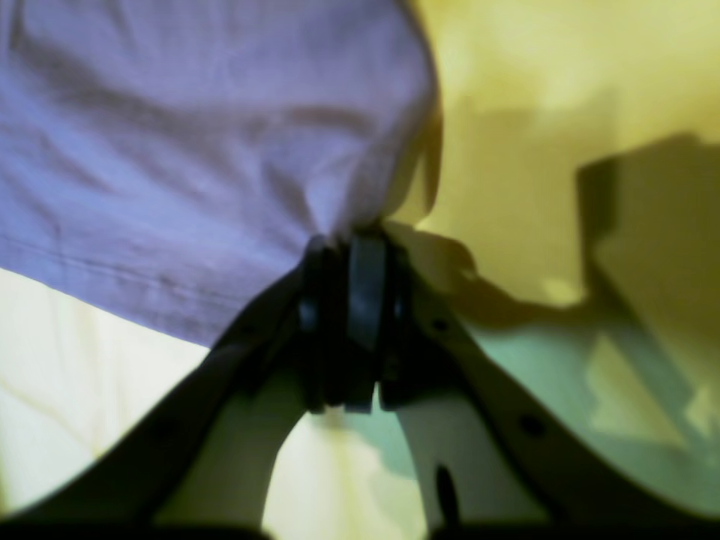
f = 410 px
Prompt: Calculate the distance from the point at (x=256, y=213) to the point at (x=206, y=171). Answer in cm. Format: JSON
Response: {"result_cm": 2.8}

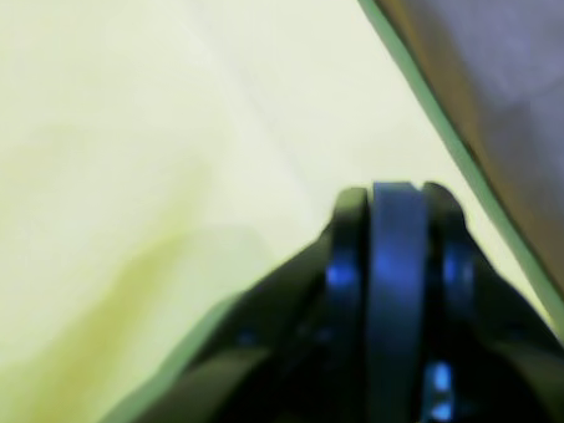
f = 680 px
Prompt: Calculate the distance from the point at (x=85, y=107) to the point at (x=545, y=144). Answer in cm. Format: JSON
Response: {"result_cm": 12.9}

